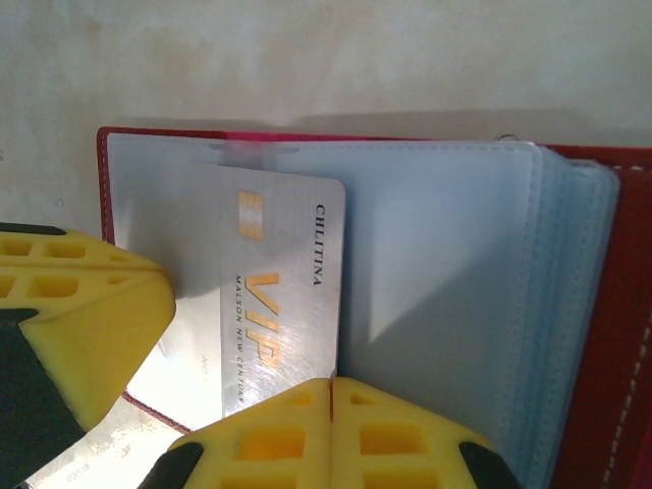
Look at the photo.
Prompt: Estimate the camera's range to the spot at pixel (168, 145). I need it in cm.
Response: It's roughly 11.5 cm from the lens.

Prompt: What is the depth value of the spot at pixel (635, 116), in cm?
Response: It's roughly 6.5 cm from the lens.

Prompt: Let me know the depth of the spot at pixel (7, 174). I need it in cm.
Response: Roughly 19.5 cm.

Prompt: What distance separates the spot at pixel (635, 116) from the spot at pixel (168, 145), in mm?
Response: Approximately 108 mm.

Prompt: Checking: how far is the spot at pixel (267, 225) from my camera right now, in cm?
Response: Close to 9.7 cm.

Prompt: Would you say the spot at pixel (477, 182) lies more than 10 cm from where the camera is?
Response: No

